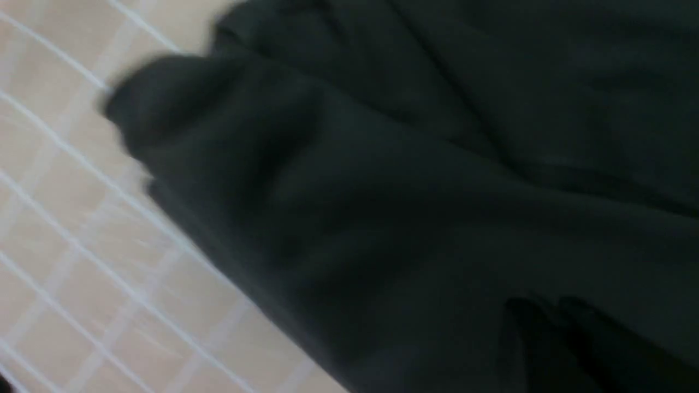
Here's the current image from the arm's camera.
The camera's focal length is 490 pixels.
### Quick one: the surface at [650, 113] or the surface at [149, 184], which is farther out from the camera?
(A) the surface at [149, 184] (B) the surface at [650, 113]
(A) the surface at [149, 184]

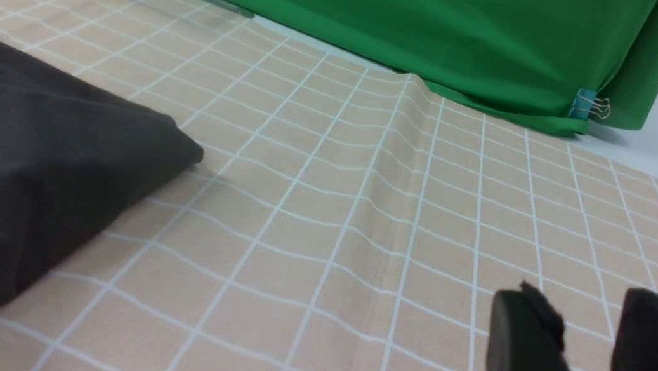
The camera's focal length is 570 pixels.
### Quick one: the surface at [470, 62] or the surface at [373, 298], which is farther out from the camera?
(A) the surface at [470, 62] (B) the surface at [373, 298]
(A) the surface at [470, 62]

